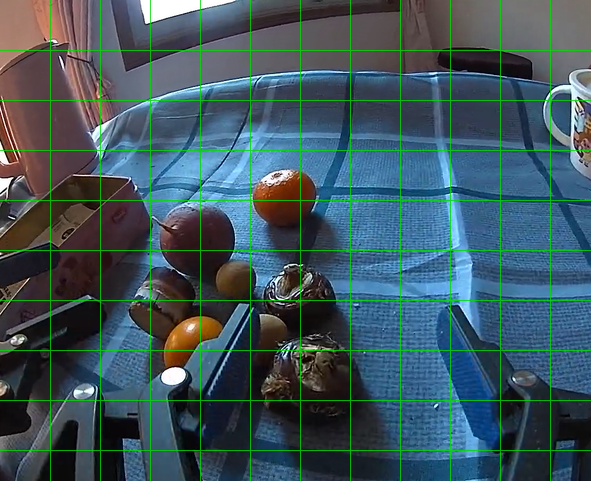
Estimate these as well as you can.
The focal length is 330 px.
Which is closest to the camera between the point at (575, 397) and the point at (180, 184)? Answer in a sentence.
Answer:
Of the point at (575, 397) and the point at (180, 184), the camera is closer to the point at (575, 397).
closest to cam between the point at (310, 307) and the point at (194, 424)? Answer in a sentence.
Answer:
Measured from the camera, the closer of the point at (310, 307) and the point at (194, 424) is the point at (194, 424).
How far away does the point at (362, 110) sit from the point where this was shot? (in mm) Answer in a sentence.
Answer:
The distance from the camera to the point at (362, 110) comes out to 359 mm.
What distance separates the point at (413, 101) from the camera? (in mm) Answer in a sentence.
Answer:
In this image, the depth of the point at (413, 101) is roughly 340 mm.
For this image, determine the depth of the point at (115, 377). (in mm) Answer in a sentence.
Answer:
Along the camera's viewing axis, the point at (115, 377) is 168 mm out.
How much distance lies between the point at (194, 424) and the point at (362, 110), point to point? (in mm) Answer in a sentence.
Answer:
Between the point at (194, 424) and the point at (362, 110), the distance is 365 mm.
